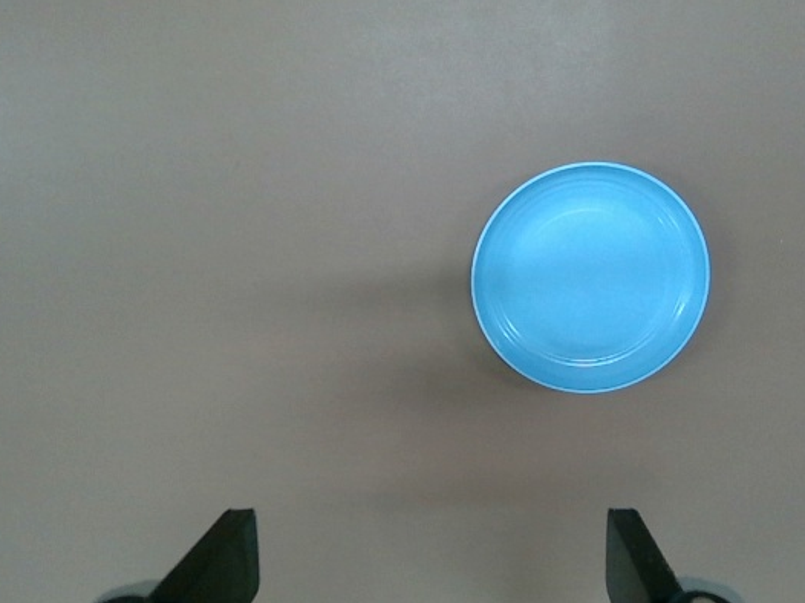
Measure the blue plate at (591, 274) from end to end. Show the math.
True size ~ 19.6 cm
Edge pixels: (472, 277), (709, 277)
Size in pixels = 709 - 472 = 237 px
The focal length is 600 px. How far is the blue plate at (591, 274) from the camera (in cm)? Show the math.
Depth = focal length * true size / size in pixels = 600 * 19.6 / 237 = 49.6 cm
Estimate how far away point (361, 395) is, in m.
0.551
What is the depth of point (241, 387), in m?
0.554
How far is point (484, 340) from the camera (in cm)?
53.4
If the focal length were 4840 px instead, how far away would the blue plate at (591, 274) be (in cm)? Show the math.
Depth = focal length * true size / size in pixels = 4840 * 19.6 / 237 = 400.3 cm
